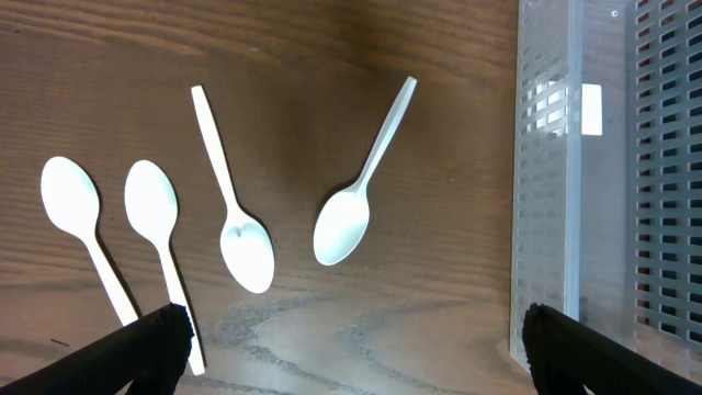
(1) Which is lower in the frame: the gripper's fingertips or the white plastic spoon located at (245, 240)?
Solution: the gripper's fingertips
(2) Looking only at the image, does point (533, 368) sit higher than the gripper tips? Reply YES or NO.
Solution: NO
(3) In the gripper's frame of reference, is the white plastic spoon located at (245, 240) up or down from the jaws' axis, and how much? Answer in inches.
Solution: 3.2 inches down
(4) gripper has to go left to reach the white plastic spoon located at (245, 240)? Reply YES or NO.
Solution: YES
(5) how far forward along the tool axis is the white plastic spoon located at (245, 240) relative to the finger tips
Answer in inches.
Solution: 6.5 inches
